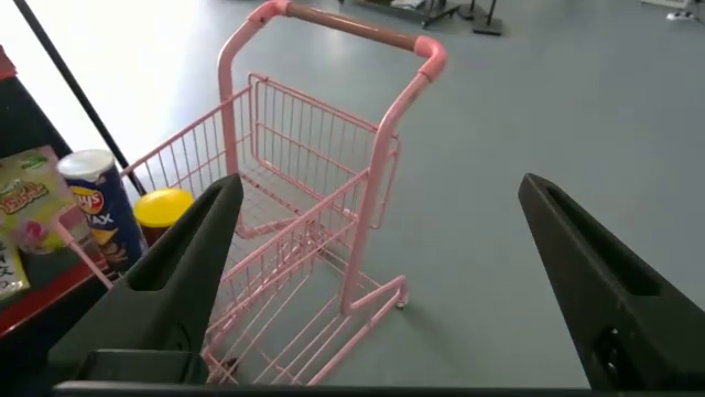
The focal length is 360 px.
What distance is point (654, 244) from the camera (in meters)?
1.46

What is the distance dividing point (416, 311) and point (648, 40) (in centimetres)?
326.0

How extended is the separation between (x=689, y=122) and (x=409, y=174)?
5.857ft

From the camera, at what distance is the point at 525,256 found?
1412 mm

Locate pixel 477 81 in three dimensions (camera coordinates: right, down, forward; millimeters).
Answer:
(840, -787, 2356)

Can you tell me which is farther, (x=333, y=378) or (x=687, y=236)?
(x=687, y=236)

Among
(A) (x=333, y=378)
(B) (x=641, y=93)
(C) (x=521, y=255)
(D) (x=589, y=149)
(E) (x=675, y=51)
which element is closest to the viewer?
(A) (x=333, y=378)

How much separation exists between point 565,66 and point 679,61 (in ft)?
3.04

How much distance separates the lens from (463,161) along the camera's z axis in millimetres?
1783

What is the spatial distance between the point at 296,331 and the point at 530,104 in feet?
6.33

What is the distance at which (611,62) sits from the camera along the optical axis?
263.6 cm

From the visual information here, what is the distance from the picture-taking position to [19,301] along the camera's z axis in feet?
2.33

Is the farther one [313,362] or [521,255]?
[521,255]

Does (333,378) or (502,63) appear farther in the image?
(502,63)

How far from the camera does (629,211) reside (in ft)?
5.21

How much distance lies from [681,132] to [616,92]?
0.47 meters

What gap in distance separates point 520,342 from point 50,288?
4.229 ft

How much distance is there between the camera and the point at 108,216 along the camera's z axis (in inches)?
21.61

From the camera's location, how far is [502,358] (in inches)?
44.89

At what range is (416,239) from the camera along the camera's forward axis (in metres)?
1.44

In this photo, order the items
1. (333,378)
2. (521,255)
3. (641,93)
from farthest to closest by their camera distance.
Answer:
(641,93), (521,255), (333,378)

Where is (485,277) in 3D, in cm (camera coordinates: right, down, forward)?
(50.6, 28.7, 134.2)

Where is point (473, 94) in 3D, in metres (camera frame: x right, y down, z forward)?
(0.771, -0.665, 2.242)
